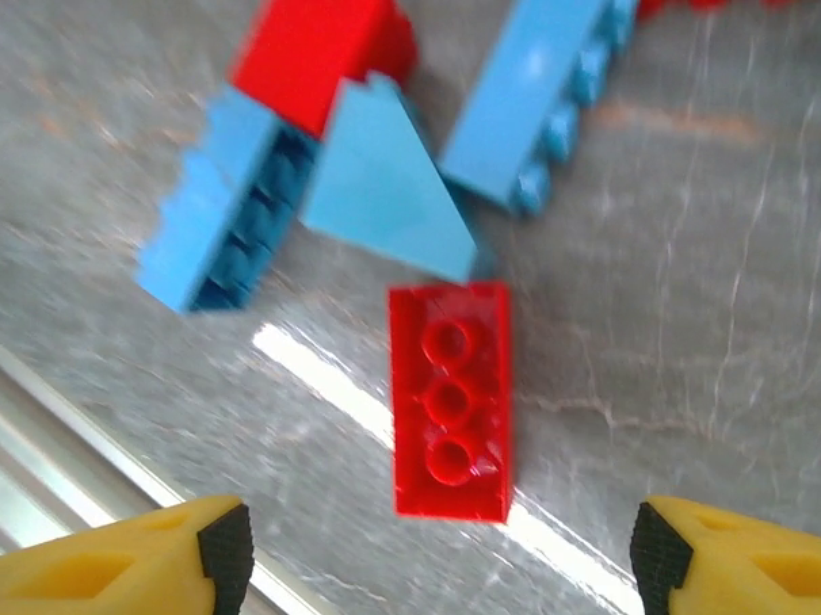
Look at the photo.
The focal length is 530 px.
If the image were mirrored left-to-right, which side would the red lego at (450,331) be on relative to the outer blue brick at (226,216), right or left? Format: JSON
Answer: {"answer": "left"}
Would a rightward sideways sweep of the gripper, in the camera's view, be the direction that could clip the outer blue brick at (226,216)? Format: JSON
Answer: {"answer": "no"}
